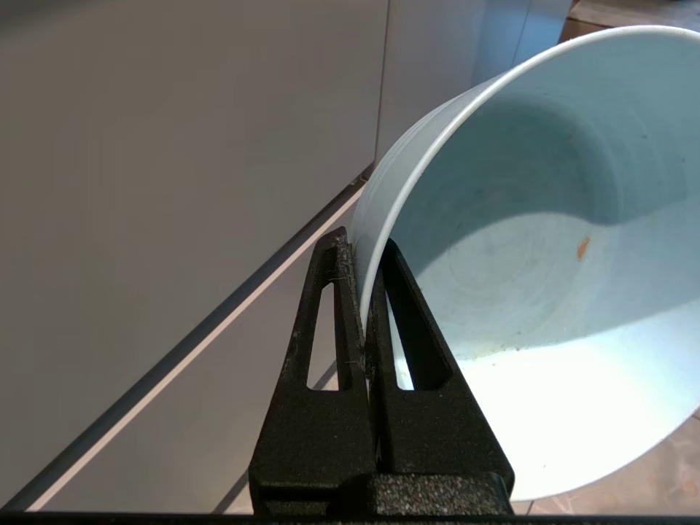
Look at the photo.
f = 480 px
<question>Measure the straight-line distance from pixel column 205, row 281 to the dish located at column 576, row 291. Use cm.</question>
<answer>Roughly 26.3 cm in a straight line.</answer>
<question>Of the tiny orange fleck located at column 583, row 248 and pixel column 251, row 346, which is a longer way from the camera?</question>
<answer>That would be pixel column 251, row 346.</answer>
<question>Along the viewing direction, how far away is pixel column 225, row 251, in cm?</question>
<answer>I'd estimate 38.3 cm.</answer>
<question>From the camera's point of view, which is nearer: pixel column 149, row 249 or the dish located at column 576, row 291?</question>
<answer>That's the dish located at column 576, row 291.</answer>
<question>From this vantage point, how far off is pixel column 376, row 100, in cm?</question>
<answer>It's 50.0 cm away.</answer>
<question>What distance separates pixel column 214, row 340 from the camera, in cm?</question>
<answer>It's 42.2 cm away.</answer>
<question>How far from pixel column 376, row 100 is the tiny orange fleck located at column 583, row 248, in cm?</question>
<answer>Looks like 32.4 cm.</answer>
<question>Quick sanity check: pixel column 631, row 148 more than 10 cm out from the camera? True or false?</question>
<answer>true</answer>
